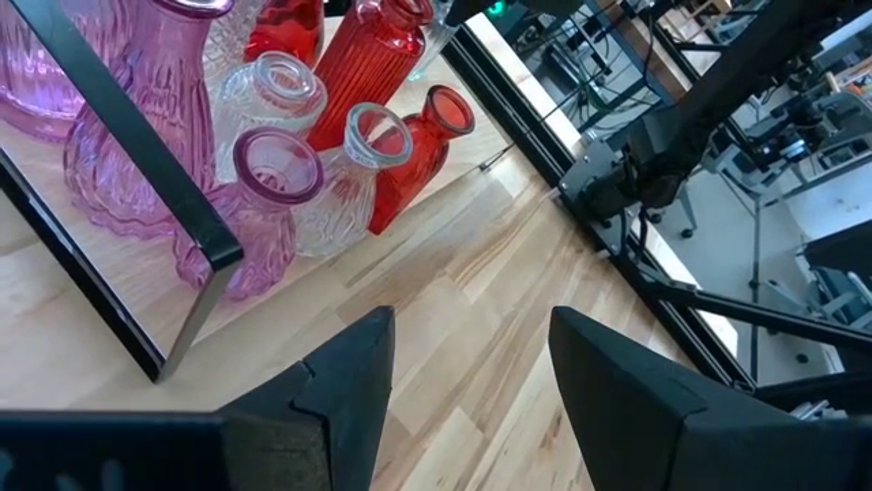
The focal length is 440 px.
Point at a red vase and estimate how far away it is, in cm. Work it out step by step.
Location: (374, 52)
Edge pixels: (327, 50), (397, 89)
Size in pixels = √((397 - 327)² + (89 - 50)²) = 80 px
True size ≈ 5.1 cm
Depth = focal length × true size / size in pixels = 440 × 5.1 / 80 = 28.1 cm
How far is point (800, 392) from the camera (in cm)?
57.0
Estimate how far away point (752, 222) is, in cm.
400.2
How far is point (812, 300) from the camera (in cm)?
343.0
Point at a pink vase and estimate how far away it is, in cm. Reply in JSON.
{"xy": [279, 171], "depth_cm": 18.1}
